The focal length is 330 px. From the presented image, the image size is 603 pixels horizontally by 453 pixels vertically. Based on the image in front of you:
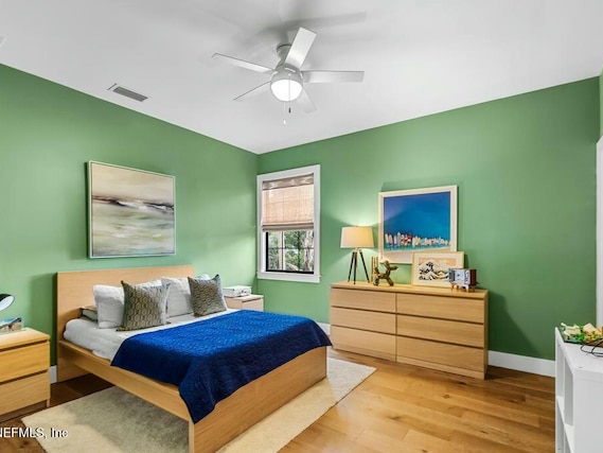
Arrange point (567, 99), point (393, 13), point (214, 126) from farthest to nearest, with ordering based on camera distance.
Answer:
point (214, 126) → point (567, 99) → point (393, 13)

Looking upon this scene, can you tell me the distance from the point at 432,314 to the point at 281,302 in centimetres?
231

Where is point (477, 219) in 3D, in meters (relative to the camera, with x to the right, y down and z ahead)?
(1.88, -0.08, 3.62)

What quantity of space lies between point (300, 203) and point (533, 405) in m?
3.38

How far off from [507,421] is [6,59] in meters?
4.81

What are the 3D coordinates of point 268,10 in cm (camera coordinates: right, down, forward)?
(-22, -142, 217)

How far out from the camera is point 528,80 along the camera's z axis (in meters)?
3.15

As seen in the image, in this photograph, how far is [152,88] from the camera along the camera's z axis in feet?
10.4

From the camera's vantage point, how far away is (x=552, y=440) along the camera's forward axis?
2.21 meters

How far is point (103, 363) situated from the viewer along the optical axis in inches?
101

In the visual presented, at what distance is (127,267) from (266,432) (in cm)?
228

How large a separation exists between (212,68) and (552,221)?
3458 millimetres

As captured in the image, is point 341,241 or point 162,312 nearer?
point 162,312

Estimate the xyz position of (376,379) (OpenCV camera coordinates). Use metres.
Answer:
(0.71, 1.46, 3.18)

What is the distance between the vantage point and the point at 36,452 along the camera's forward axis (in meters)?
1.99

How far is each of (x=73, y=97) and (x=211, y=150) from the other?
1747mm

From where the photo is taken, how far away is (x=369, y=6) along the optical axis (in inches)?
84.6

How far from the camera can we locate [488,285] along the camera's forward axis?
140 inches

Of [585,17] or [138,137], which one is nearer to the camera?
[585,17]

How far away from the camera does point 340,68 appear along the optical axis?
287 cm

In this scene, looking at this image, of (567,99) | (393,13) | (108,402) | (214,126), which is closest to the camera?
(393,13)

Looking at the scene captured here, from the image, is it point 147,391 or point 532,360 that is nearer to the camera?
point 147,391

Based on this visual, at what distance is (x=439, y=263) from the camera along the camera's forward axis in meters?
3.77
